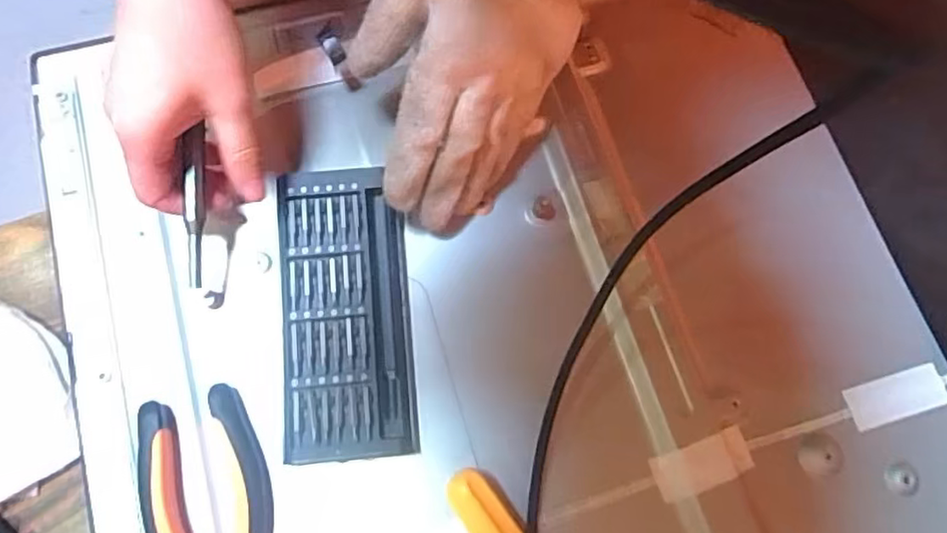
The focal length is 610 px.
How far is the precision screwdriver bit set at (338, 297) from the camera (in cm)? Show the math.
Edges: (332, 170), (350, 461)
Actual size ≈ 15.6 cm
Size in pixels = √((350 - 332)² + (461 - 170)²) = 292 px
Distance from the camera = focal length · actual size / size in pixels = 610 · 15.6 / 292 = 32.6 cm
